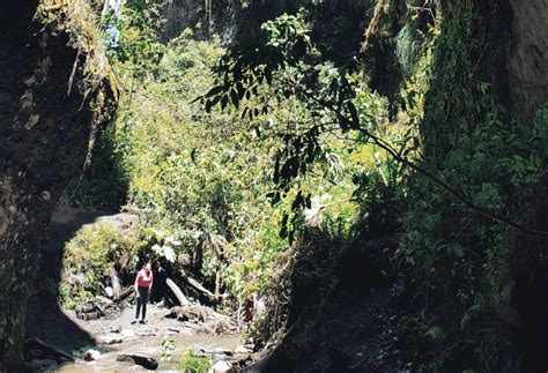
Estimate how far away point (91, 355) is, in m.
12.773
